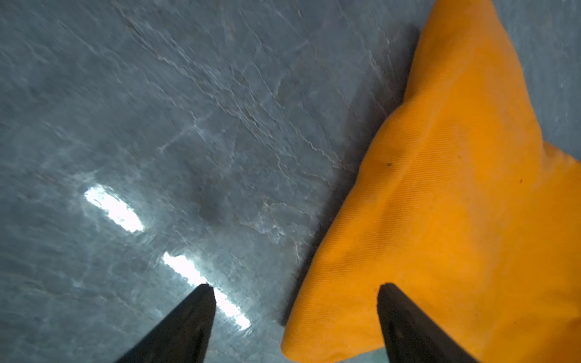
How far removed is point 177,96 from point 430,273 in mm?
215

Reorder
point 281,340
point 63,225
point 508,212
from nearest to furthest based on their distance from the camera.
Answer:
point 63,225 → point 281,340 → point 508,212

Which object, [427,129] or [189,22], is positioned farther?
[427,129]

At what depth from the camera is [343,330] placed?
150 millimetres

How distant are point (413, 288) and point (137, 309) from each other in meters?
0.20

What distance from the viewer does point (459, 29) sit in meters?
0.13

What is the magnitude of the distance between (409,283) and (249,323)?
127 millimetres

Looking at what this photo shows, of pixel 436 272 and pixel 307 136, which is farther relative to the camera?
pixel 436 272

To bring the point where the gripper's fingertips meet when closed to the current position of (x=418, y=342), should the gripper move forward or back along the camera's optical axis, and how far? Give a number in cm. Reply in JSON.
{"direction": "back", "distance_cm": 3.3}

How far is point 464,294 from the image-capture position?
189 millimetres

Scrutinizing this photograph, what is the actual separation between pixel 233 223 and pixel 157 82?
8.0 cm

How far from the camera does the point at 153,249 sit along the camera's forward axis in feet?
0.37

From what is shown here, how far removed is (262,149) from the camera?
0.404 ft

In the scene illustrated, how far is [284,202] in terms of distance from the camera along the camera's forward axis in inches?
5.36

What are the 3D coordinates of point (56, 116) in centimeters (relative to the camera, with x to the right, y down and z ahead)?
(-10.1, -2.5, 8.8)

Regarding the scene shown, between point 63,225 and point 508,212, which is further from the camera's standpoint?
point 508,212

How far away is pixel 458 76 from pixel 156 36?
0.18 meters

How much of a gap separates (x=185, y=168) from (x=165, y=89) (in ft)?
0.12

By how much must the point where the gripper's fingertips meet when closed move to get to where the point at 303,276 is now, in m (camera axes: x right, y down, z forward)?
(0.009, 0.019, 0.060)

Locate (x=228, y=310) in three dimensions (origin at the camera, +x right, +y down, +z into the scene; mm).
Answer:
(-43, 84, 138)

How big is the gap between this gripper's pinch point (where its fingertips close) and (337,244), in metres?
0.05

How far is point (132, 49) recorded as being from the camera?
0.09 m

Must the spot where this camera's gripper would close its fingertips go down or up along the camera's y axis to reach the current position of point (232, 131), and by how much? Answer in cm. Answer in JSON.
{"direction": "up", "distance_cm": 7.6}

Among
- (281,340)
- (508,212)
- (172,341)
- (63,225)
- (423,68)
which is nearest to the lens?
(172,341)

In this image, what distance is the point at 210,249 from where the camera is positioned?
0.410 feet

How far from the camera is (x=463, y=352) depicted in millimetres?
59

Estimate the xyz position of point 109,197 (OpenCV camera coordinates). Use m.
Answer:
(-0.090, 0.008, 0.101)
